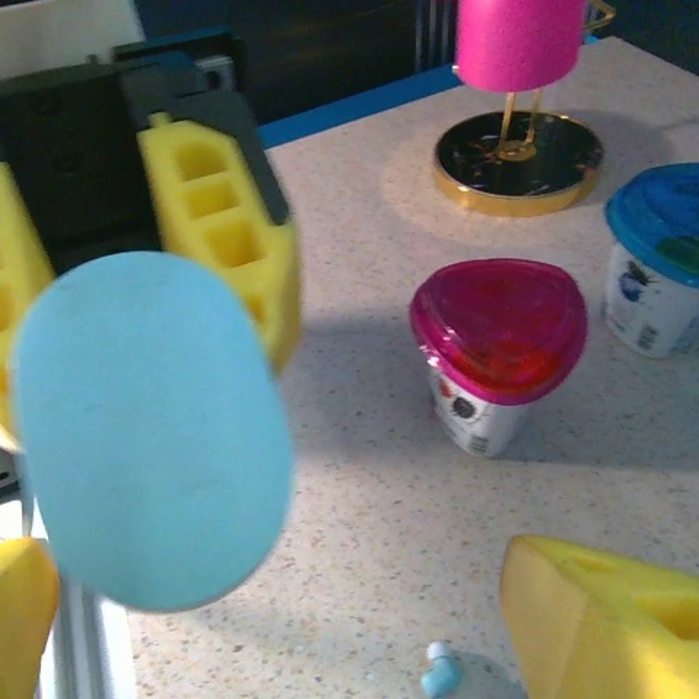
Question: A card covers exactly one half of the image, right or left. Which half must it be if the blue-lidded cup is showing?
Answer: Left.

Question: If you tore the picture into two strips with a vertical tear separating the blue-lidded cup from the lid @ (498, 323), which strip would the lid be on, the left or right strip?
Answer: Left.

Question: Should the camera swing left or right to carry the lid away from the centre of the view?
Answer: Left.

